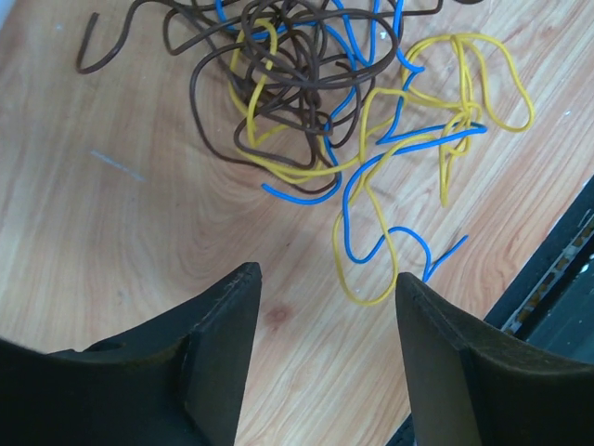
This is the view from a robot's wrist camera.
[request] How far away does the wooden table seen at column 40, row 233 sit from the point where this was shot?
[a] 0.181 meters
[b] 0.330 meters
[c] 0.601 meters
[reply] a
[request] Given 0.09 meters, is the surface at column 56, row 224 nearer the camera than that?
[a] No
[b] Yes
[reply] a
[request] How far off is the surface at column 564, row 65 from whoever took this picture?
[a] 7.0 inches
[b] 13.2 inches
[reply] a
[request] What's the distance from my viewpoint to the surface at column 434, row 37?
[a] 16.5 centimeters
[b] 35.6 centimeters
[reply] a
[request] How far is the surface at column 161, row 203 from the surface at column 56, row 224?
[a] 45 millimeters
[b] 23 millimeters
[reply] a
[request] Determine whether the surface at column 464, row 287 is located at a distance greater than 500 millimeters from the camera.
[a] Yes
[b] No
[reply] b
